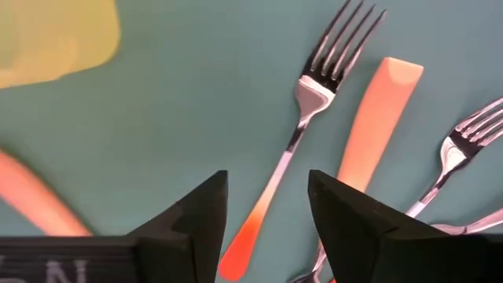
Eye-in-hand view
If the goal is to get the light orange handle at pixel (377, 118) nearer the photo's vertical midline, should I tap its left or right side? Right.
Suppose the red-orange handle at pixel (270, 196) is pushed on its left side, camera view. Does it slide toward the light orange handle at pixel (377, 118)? Yes.
